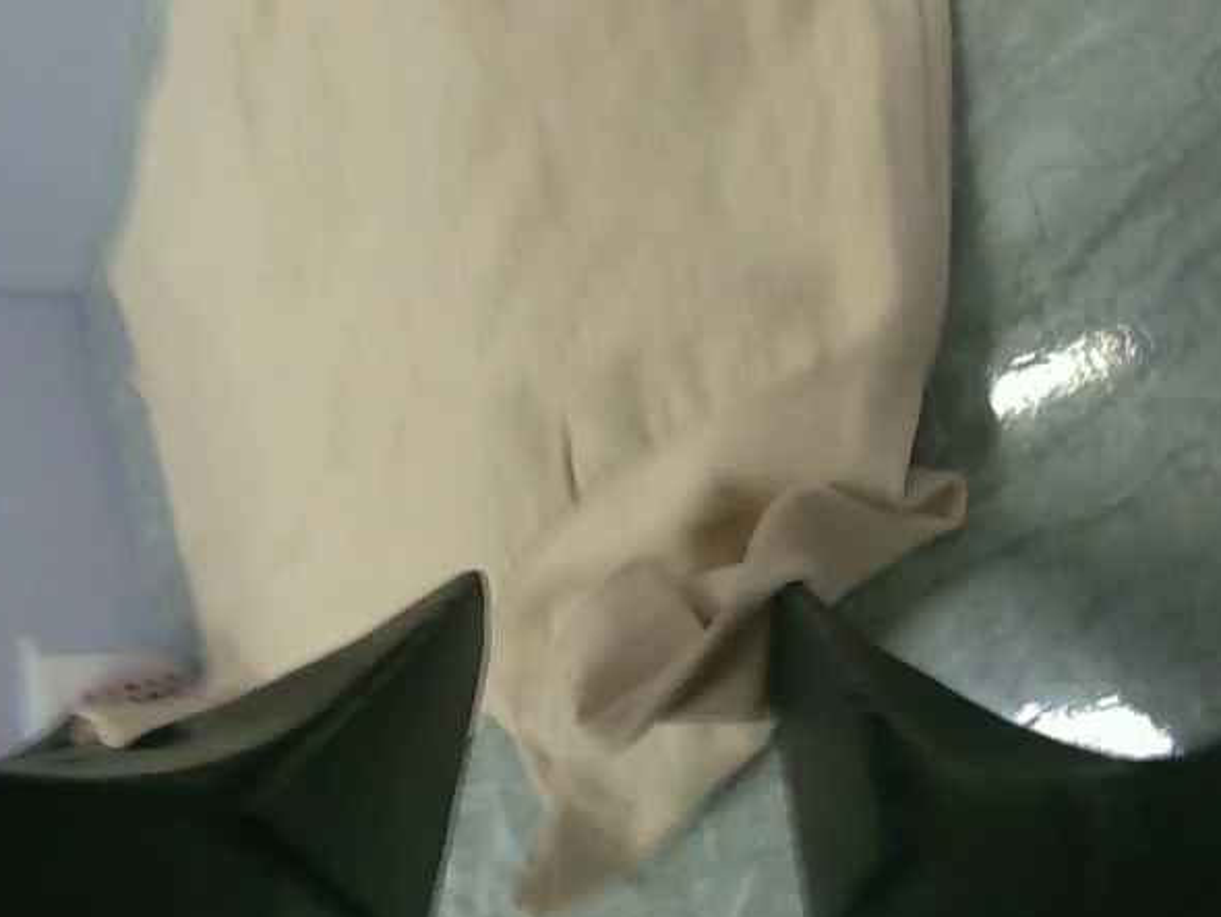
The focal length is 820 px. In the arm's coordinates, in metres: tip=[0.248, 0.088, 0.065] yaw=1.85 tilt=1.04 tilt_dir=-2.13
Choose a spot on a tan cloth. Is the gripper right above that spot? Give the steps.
Tan cloth: at (547, 294)
Where the gripper would land: (702, 573)
Error right in the picture: about -0.092 m
Error up in the picture: about 0.059 m
Picture right, in the arm's axes = (cos(yaw), sin(yaw)) = (cos(1.85), sin(1.85)) = (-0.276, 0.961)
Picture up, in the arm's axes = (-sin(yaw), cos(yaw)) = (-0.961, -0.276)
Move = error right * picture right + error up * picture up = -0.092 * (-0.276, 0.961) + 0.059 * (-0.961, -0.276) = (-0.031, -0.105) m
Target = tip + move = (0.248, 0.088) + (-0.031, -0.105) = (0.217, -0.017) m
Distance to move = sqrt((-0.031)^2 + (-0.105)^2) = 0.109 m
Lined up (within 0.02 m)? 0.109 >= 0.02, so no
